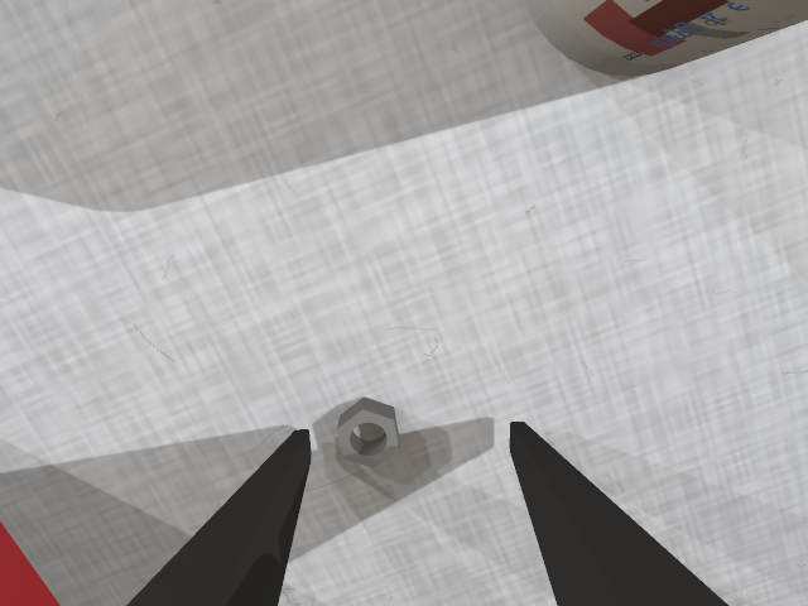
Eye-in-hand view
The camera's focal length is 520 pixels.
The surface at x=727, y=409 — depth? 15.4 cm
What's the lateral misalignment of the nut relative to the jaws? left by 1.3 cm
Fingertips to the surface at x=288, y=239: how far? 6.5 cm
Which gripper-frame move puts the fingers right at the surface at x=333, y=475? left by 2.3 cm; down by 1.5 cm; forward by 0.5 cm
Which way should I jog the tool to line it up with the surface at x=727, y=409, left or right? right
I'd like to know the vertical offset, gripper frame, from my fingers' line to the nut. down by 0.3 cm
